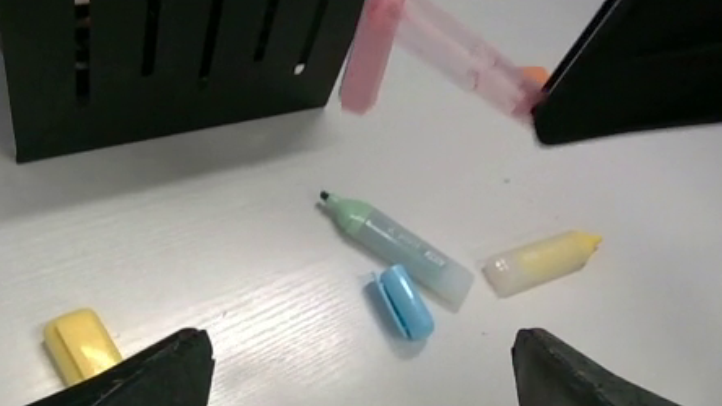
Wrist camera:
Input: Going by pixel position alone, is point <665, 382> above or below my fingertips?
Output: below
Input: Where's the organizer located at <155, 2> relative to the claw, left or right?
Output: left
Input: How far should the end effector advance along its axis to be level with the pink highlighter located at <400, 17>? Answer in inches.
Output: 4.1 in
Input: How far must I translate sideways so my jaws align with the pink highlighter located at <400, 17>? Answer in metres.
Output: 0.011 m right
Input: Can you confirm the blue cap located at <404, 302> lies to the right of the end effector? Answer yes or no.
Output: yes
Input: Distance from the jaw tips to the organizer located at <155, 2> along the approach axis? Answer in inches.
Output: 7.5 in
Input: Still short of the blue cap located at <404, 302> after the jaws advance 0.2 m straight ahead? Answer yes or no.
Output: no
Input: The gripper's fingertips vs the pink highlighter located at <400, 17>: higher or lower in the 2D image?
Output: lower
